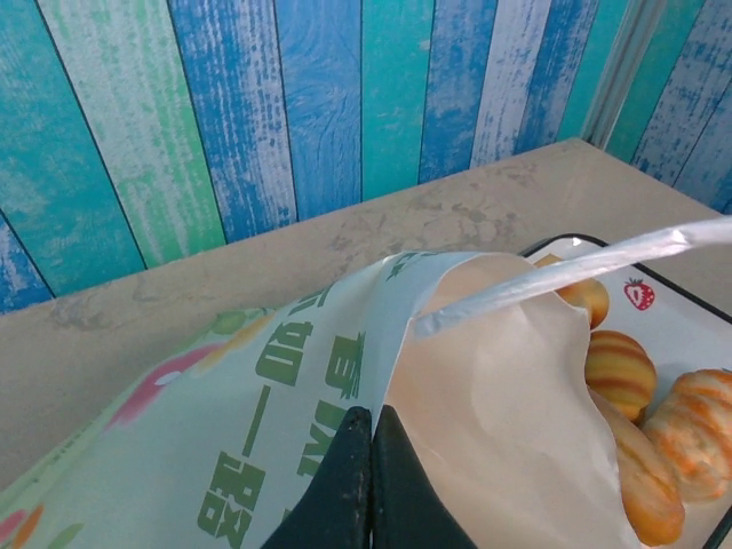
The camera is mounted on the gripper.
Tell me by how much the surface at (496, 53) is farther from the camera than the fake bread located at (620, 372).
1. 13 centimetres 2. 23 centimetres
2

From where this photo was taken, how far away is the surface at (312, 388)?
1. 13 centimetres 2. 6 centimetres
1

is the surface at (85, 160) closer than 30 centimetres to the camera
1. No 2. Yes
1

